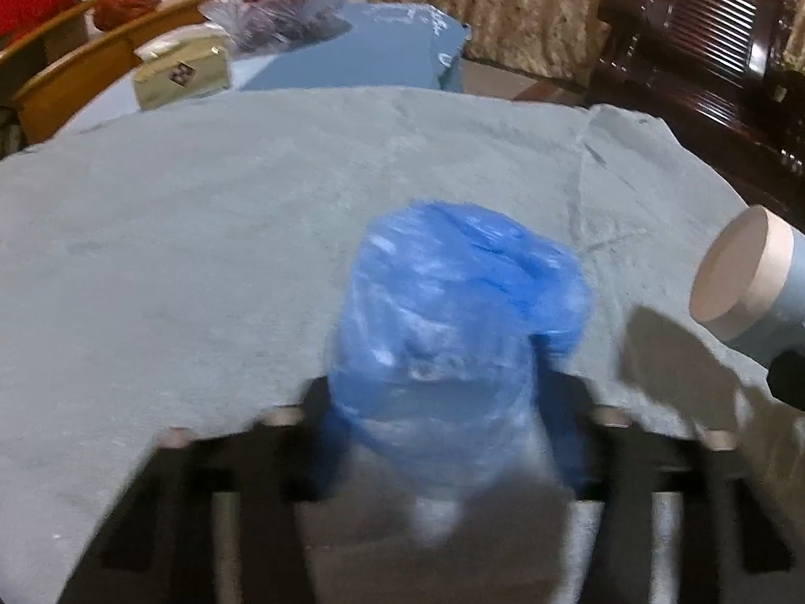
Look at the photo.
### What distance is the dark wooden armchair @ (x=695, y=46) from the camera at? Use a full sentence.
The dark wooden armchair @ (x=695, y=46) lies at roughly 1.139 meters from the camera.

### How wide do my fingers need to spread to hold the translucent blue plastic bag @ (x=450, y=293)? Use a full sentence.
Width-wise, the translucent blue plastic bag @ (x=450, y=293) comes in at 0.056 meters.

